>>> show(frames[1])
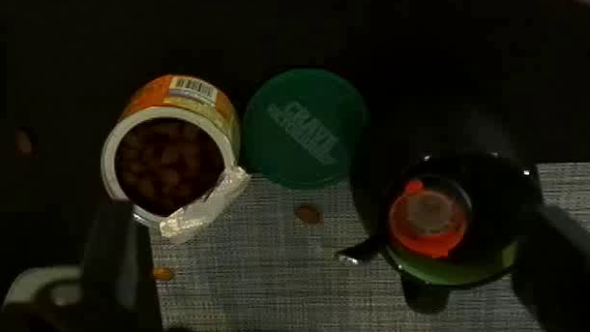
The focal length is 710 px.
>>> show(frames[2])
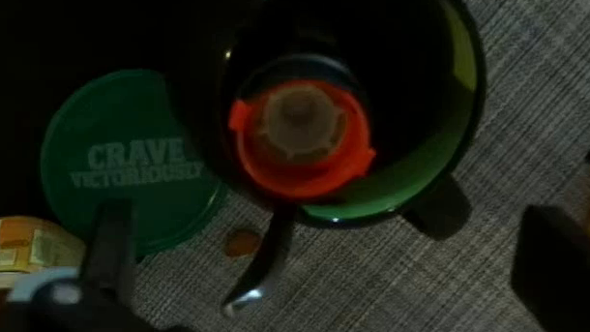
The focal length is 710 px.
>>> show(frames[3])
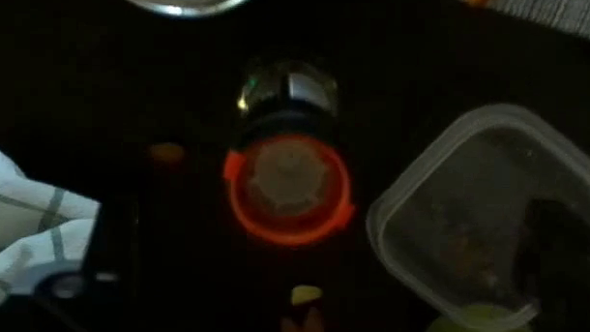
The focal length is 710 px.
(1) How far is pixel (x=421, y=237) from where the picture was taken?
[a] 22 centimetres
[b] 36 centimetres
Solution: [b]
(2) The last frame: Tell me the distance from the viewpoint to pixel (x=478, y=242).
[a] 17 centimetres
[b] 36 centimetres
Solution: [b]
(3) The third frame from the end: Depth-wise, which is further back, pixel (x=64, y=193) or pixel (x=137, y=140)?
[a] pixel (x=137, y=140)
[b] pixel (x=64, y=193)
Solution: [b]
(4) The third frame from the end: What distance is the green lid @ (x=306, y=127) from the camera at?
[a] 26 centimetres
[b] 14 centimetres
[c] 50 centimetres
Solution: [c]
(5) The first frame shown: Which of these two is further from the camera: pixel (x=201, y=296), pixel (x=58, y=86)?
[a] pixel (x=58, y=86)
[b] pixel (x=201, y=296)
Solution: [b]
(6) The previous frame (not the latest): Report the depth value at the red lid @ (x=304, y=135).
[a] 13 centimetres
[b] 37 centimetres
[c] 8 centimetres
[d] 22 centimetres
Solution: [d]
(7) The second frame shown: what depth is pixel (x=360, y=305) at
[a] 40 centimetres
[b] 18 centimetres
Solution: [a]
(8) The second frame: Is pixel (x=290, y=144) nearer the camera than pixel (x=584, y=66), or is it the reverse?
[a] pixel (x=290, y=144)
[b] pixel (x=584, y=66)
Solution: [a]
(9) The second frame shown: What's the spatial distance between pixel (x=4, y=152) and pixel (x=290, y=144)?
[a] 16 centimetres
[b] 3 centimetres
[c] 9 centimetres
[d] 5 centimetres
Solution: [a]
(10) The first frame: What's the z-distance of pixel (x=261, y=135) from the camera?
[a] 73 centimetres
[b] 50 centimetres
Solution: [b]
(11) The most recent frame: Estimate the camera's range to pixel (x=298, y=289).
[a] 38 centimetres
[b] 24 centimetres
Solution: [a]
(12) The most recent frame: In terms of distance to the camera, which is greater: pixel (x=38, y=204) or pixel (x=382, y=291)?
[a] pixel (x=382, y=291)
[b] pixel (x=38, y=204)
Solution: [a]
